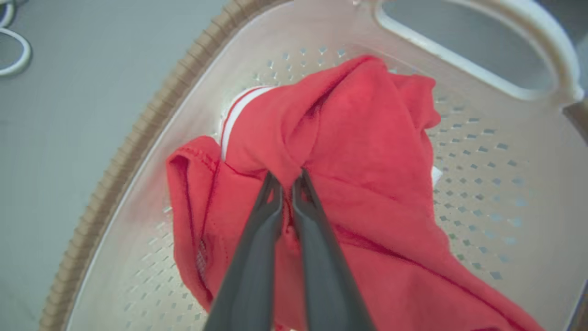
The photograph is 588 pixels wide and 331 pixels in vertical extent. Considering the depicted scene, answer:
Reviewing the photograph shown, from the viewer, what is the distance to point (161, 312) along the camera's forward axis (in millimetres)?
183

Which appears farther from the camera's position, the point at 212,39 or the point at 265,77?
the point at 265,77

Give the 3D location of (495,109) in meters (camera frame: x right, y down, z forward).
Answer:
(0.119, -0.029, 0.128)

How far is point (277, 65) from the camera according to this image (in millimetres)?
164

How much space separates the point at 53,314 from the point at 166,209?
0.274 ft

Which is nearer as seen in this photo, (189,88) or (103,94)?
(189,88)

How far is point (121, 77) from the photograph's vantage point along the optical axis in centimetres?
18.9

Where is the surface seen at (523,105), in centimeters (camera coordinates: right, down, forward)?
(12.5, -2.8, 11.6)

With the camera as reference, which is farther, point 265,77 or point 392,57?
point 265,77

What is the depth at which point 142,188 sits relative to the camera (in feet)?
0.46

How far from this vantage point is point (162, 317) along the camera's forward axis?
183 mm

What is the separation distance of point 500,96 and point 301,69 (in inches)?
4.94

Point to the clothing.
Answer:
(367, 152)

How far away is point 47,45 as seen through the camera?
0.660 feet

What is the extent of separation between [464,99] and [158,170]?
0.20 meters

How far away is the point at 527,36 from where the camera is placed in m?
0.09

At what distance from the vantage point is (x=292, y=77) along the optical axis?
0.18 m

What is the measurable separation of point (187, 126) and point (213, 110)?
2.2cm
